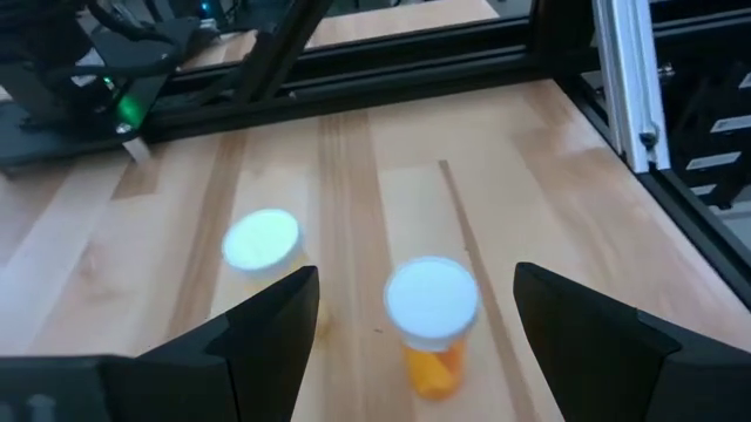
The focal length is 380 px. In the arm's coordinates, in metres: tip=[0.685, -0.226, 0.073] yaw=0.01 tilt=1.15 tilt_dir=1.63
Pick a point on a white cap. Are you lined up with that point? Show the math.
White cap: pixel (431, 293)
Spot straight below the gripper: (414, 284)
Offset right in the image ≈ 0.005 m
Offset up in the image ≈ -0.003 m
Image right, in the arm's axes = (cos(yaw), sin(yaw)) = (cos(0.01), sin(0.01)) = (1.000, 0.010)
Image up, in the arm's axes = (-sin(yaw), cos(yaw)) = (-0.010, 1.000)
Move = offset right · image right + offset up · image up = 0.005 · (1.000, 0.010) + (-0.003) · (-0.010, 1.000) = (0.005, -0.003) m
Goal = tip + move = (0.685, -0.226) + (0.005, -0.003) = (0.690, -0.229) m
Distance to move = √(0.005² + (-0.003)²) = 0.006 m
Lined up (within 0.02 m)? 0.006 < 0.02, so yes
